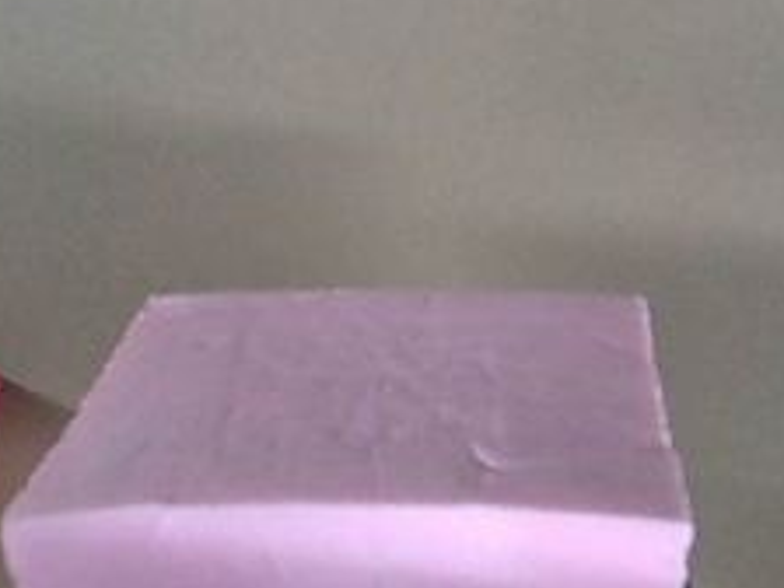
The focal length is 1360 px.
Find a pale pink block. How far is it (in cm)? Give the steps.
Pixel: (400, 488)
Edge pixels: (50, 453), (688, 515)
Span in the image = sqrt((688 - 50)**2 + (515 - 453)**2) = 641 px
Actual span ~ 6.1 cm
Depth = focal length * actual span / span in the image = 1360 * 6.1 / 641 = 12.9 cm
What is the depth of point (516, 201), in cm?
27.4
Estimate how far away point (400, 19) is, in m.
0.268
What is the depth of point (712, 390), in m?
0.279
